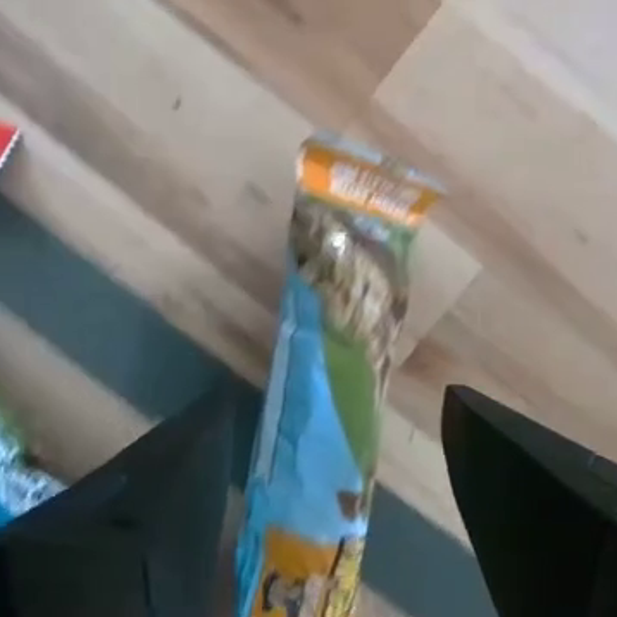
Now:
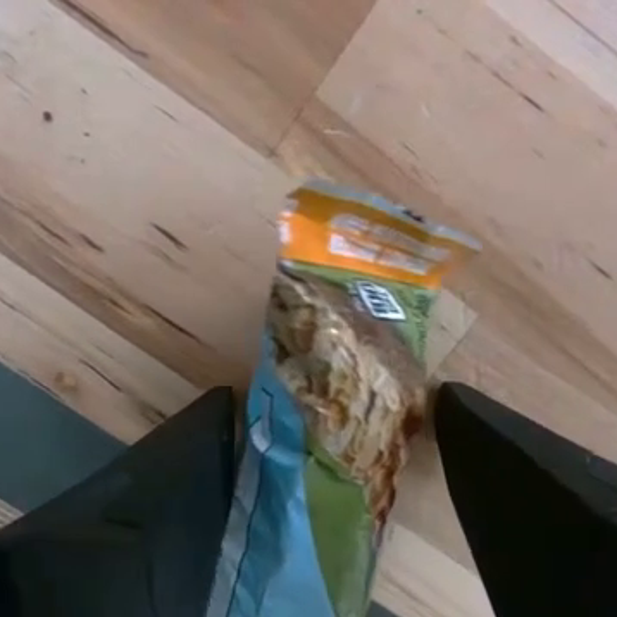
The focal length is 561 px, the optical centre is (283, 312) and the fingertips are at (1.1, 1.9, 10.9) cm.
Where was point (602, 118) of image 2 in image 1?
[576, 120]
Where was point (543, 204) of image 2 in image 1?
[535, 183]
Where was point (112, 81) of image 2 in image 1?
[225, 80]
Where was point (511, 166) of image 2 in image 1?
[511, 154]
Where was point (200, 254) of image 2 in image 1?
[279, 207]
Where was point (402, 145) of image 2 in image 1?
[433, 136]
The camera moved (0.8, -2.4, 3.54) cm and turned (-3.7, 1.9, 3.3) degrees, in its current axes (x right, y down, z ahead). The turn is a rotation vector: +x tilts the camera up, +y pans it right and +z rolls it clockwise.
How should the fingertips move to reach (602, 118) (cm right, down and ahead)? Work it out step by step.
Match in image 1: (576, 120)
Lens distortion: small
Corrected for the turn = (576, 120) rotated by (3.7, -1.9, -3.3) degrees = (547, 66)
Disparity in x = 547 - 602 = -55 px
Pixels from centre = 547 - 283 = 264 px
Depth = (focal length * move right - pixels from centre * move ahead) / disparity = (561 * 0.8 - 264 * 3.54) / (-55) = (448.8 - 934.56) / (-55) = -485.76 / (-55) = 8.8 cm
Right of the camera = (x - centre x) * depth / focal length = (602 - 283) * 8.8 / 561 = 5.0 cm
Down from the camera = (y - centre y) * depth / focal length = (118 - 312) * 8.8 / 561 = -3.0 cm
Offset = (right, down, depth) - fingertips = (5.0, -3.0, 8.8) - (1.1, 1.9, 10.9) = (3.9, -4.9, -2.1) cm
Is that point where the fingertips would close? no
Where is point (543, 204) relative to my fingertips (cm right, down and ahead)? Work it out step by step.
Match in image 1: (535, 183)
Lens distortion: small
Corrected for the turn = (535, 183) rotated by (3.7, -1.9, -3.3) degrees = (508, 132)
Disparity in y = 132 - 204 = -72 px
Pixels from centre = 132 - 312 = -180 px
Depth = (focal length * move down - pixels from centre * move ahead) / disparity = (561 * (-2.4) - (-180) * 3.54) / (-72) = (-1346.4 - (-637.2)) / (-72) = -709.2 / (-72) = 9.9 cm
Right of the camera = (x - centre x) * depth / focal length = (543 - 283) * 9.9 / 561 = 4.6 cm
Down from the camera = (y - centre y) * depth / focal length = (204 - 312) * 9.9 / 561 = -1.9 cm
Offset = (right, down, depth) - fingertips = (4.6, -1.9, 9.9) - (1.1, 1.9, 10.9) = (3.5, -3.8, -1.0) cm
Is that point where the fingertips would close? no
